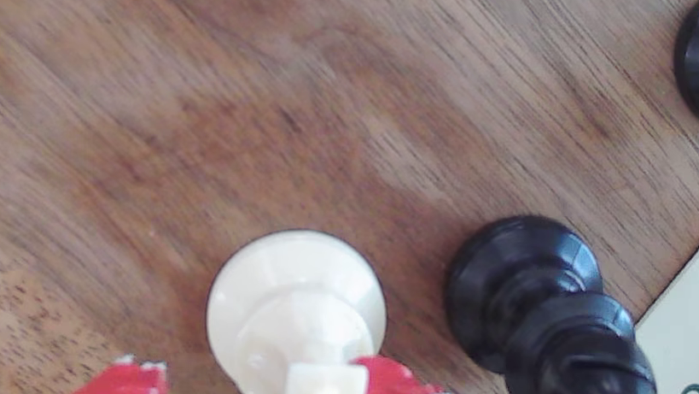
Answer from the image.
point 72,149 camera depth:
4.9 inches
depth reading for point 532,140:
5.1 inches
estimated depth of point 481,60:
5.0 inches
